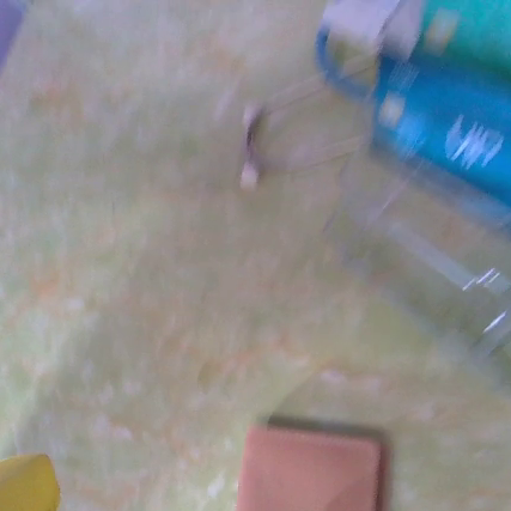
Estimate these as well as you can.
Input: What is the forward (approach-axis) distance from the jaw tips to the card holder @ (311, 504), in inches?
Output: 3.9 inches.
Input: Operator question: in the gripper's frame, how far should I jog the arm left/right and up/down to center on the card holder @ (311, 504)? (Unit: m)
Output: 0.015 meters to the right, then 0.127 meters down.
